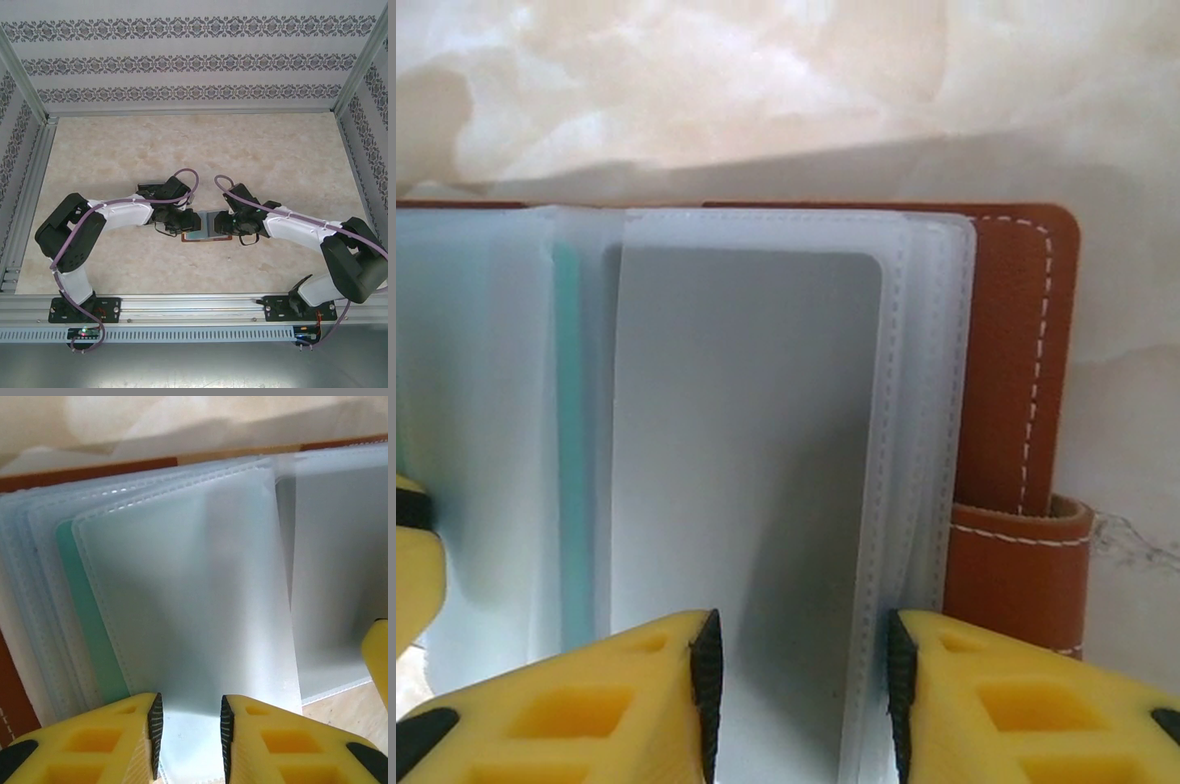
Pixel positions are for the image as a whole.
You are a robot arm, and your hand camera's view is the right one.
Laterally, the credit cards at column 745, row 491 lies away from the gripper tips by one centimetre left.
For pointing at the credit cards at column 745, row 491, the required shift in the wrist image is up.
